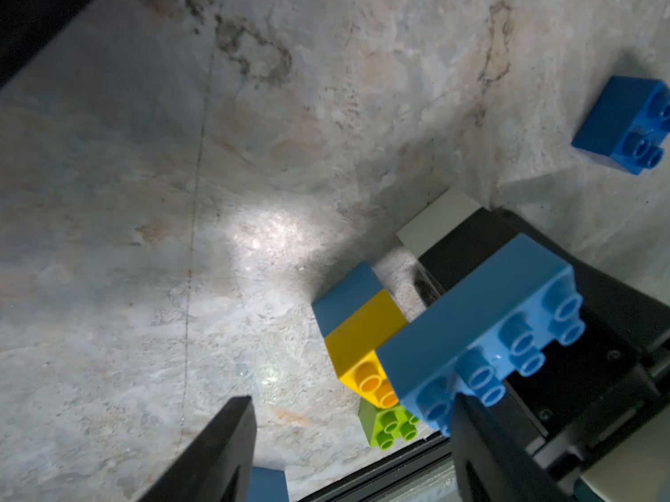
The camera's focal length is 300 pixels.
Query: If the small light blue brick at pixel (360, 285) should be pushed toward the blue lego brick at pixel (638, 112), do the fingers go on its left or right side in the camera image?
Result: left
Query: Pushing the blue lego brick at pixel (638, 112) away from the small light blue brick at pixel (360, 285): left or right, camera view?
Result: right
